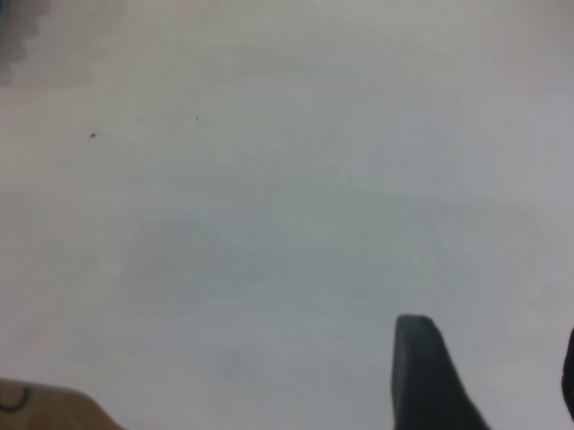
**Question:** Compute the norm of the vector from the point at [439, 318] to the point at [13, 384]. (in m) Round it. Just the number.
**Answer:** 0.34

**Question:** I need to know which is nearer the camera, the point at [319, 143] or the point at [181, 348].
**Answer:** point at [181, 348]

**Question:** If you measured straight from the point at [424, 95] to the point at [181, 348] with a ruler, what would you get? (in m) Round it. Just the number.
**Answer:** 0.35

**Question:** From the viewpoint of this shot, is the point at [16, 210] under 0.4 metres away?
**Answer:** no

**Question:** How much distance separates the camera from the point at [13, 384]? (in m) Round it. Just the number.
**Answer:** 0.43

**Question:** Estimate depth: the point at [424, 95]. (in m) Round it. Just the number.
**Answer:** 0.57

